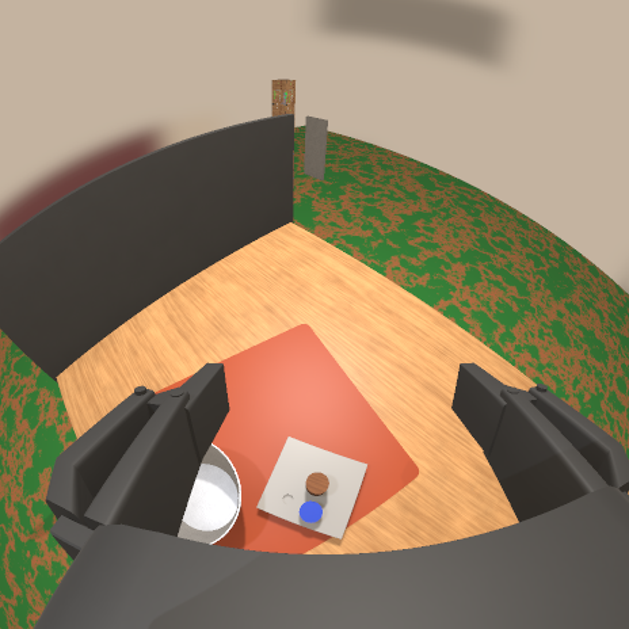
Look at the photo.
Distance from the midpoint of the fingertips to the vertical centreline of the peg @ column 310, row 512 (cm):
5
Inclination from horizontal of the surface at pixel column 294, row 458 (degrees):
0
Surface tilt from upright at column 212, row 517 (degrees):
90
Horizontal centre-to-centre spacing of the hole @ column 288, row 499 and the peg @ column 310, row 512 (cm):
4
